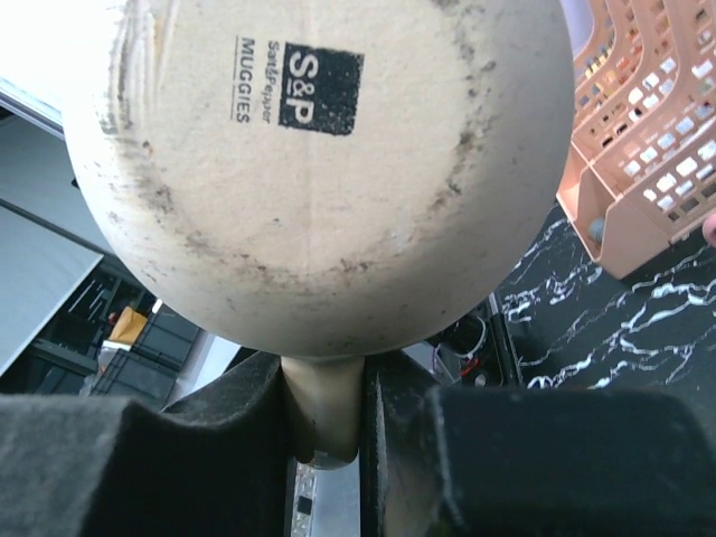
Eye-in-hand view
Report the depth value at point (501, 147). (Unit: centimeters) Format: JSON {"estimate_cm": 7.0}
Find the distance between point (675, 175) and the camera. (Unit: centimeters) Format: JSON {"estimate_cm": 41.6}
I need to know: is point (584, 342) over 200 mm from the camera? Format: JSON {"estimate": true}
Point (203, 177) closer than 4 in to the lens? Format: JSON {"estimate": true}
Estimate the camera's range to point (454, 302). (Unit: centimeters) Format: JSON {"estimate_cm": 8.3}
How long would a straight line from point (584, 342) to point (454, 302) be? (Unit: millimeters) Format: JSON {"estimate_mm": 477}
